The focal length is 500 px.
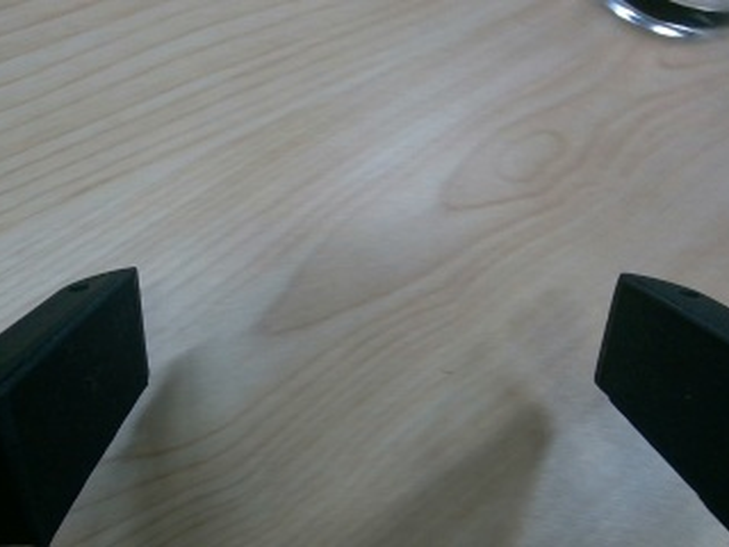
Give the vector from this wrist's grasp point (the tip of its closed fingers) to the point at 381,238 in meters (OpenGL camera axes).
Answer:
(0.004, 0.017, -0.014)

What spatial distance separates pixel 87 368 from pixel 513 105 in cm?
13.6

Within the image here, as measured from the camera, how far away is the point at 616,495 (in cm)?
10.8

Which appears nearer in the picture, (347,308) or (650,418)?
(650,418)

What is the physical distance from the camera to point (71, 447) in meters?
0.066

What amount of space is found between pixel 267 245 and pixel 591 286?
82 millimetres

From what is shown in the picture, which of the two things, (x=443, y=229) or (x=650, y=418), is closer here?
(x=650, y=418)

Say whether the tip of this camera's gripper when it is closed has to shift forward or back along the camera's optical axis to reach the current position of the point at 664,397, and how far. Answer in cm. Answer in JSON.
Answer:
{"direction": "back", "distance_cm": 3.1}

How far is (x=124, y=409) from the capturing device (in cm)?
8.0

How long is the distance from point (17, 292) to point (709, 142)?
196 millimetres

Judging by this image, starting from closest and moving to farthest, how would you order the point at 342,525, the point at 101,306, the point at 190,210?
the point at 101,306
the point at 342,525
the point at 190,210

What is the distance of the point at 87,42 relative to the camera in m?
0.144

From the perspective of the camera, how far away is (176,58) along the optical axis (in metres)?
0.146

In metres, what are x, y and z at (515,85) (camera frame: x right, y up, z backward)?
(0.047, 0.058, -0.157)

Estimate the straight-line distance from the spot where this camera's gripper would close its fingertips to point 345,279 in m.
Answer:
0.011

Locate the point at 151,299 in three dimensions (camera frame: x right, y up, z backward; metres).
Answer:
(-0.050, -0.006, -0.113)

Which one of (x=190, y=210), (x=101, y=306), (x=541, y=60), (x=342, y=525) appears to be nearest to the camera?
(x=101, y=306)

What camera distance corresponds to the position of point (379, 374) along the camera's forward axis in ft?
0.368

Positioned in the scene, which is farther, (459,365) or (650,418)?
(459,365)

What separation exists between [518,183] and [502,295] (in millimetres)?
35

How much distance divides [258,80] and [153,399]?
0.314 ft

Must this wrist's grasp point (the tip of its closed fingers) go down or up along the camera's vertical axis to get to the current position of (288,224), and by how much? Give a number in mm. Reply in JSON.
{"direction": "up", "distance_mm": 20}

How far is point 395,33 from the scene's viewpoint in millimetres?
161

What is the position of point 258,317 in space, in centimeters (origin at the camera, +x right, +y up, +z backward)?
(-2.5, -1.0, -11.4)

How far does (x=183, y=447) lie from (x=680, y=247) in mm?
135

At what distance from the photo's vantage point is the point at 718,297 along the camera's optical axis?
0.436ft

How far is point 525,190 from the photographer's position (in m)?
0.140
